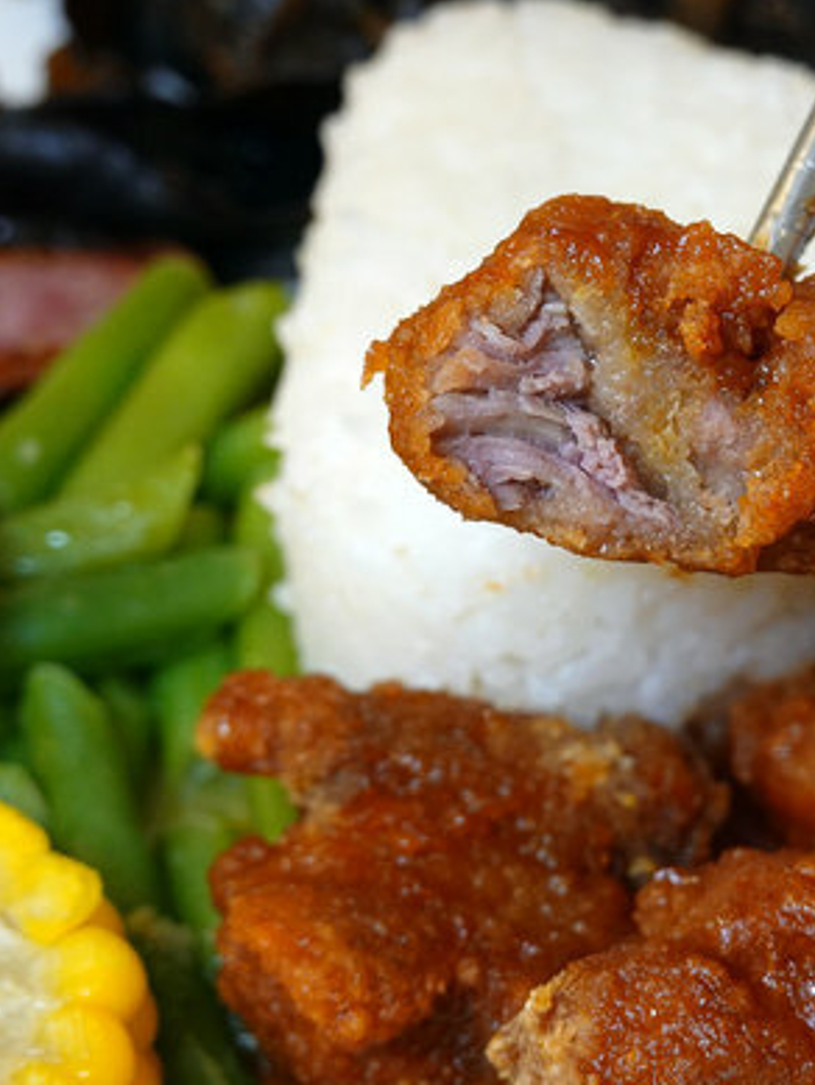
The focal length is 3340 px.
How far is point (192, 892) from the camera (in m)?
0.351
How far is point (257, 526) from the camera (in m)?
0.388
